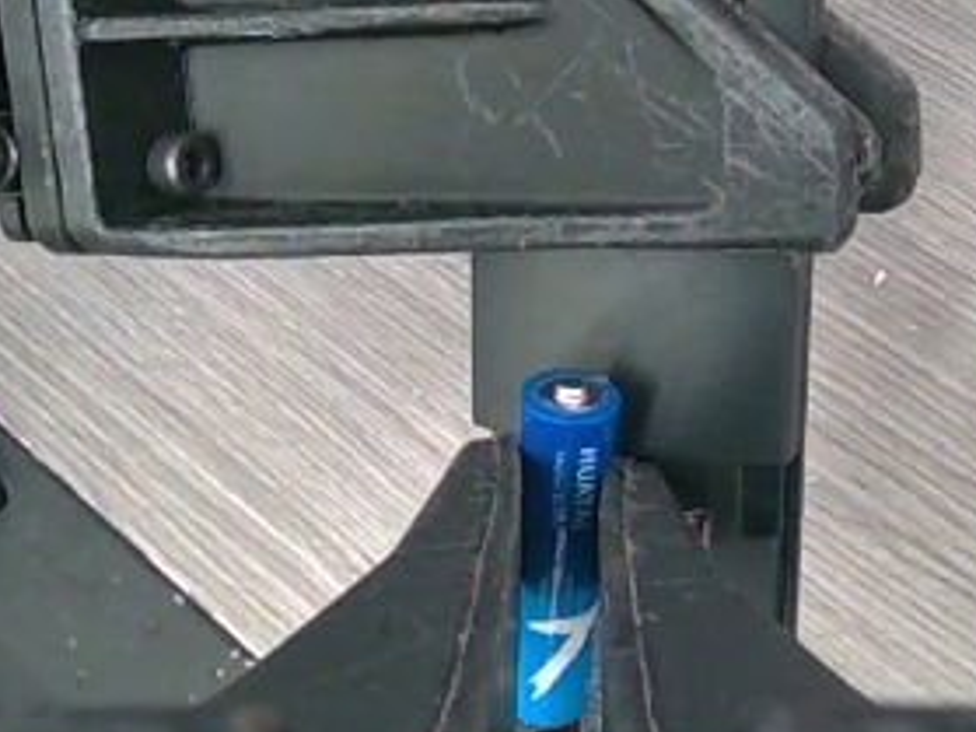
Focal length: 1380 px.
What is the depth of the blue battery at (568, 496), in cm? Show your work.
Actual size ~ 3.8 cm
Endpoints: (568, 373), (568, 723)
Apparent size = 723 - 373 = 350 px
Depth = focal length * actual size / apparent size = 1380 * 3.8 / 350 = 15.0 cm
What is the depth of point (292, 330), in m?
0.367
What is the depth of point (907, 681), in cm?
31.0
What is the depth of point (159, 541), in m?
0.373
